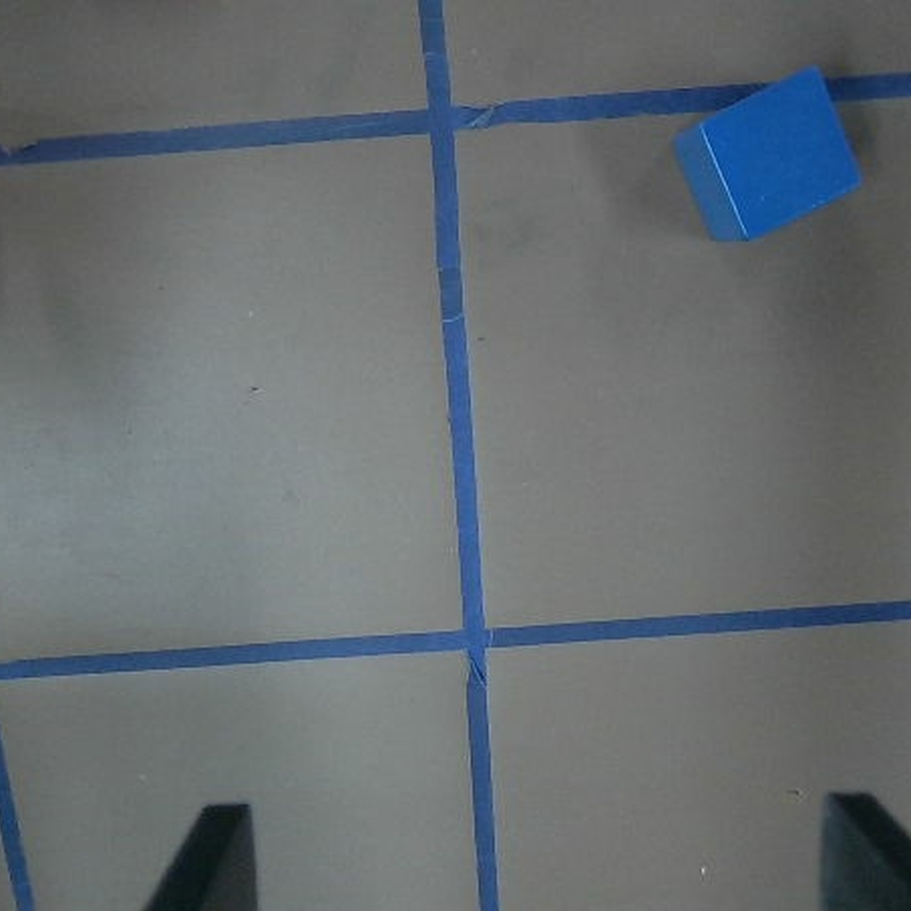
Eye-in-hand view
How far is the blue block at [769, 159] from the end of the gripper fingers (inches)? No need to be exact. Format: JSON
Answer: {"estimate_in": 11}
